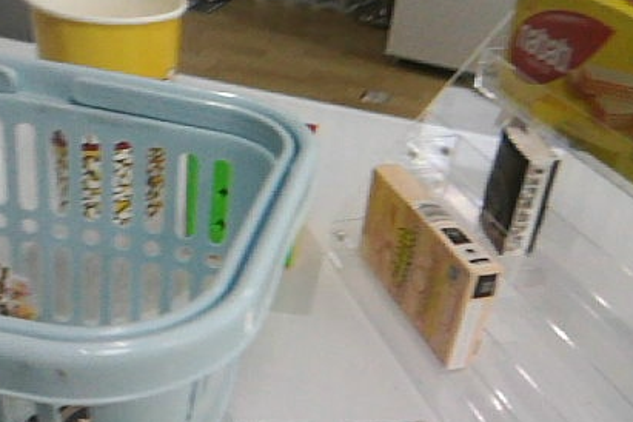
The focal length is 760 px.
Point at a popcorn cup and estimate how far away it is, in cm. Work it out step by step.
Position in the image: (99, 19)
Opposite edges: (30, 7), (180, 32)
Span in pixels = √((180 - 30)² + (32 - 7)²) = 152 px
Actual span ≈ 10.4 cm
Depth = focal length × actual span / span in pixels = 760 × 10.4 / 152 = 52.0 cm
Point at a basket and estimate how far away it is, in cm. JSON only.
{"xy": [182, 219], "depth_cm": 43.7}
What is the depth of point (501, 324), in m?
0.563
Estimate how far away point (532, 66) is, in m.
0.535
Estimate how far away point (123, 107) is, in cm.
41.1
